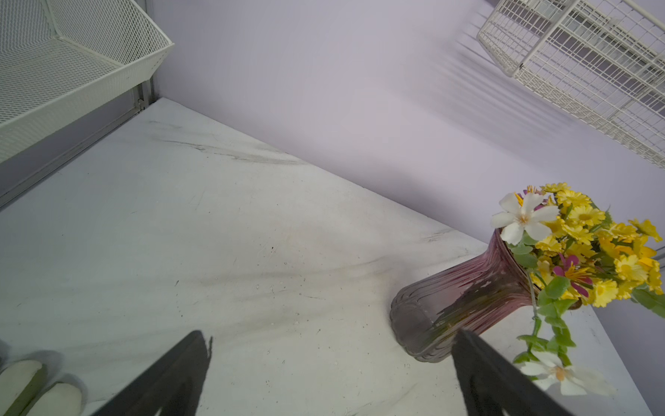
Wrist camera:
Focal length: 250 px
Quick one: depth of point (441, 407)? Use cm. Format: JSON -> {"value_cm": 35.6}
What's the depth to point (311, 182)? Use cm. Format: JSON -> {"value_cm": 52.5}
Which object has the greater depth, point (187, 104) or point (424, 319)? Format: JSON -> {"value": "point (187, 104)"}
